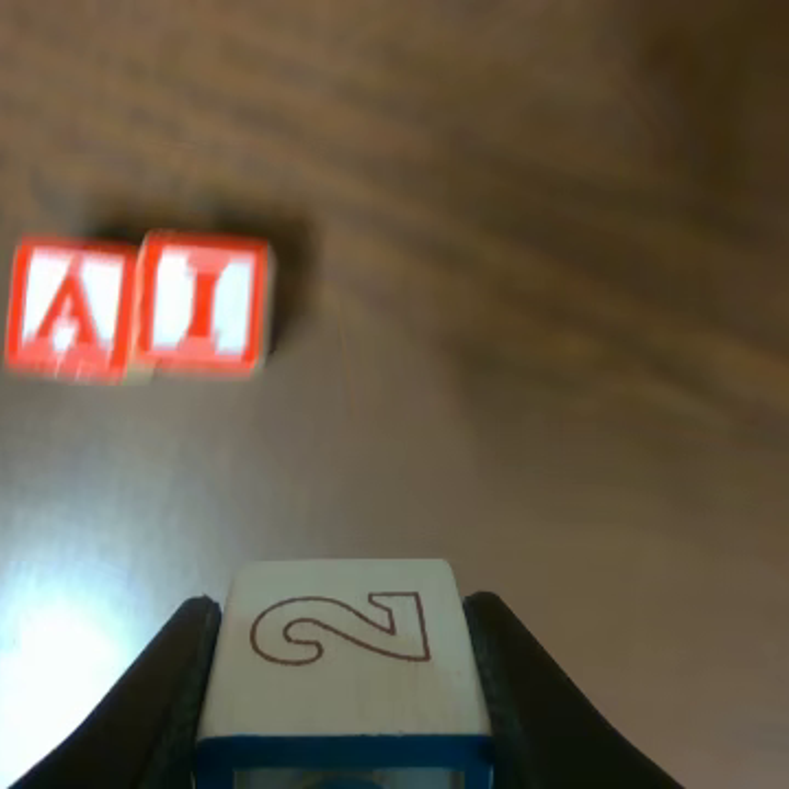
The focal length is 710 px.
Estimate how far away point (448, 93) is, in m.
0.198
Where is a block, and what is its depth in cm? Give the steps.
Location: (345, 698)
Endpoints: (211, 675), (476, 675)
Size in pixels = 476 − 211 = 265 px
Physical size ≈ 2.8 cm
Distance = focal length × physical size / size in pixels = 710 × 2.8 / 265 = 7.5 cm
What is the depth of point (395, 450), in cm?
20.2
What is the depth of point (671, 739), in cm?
20.7
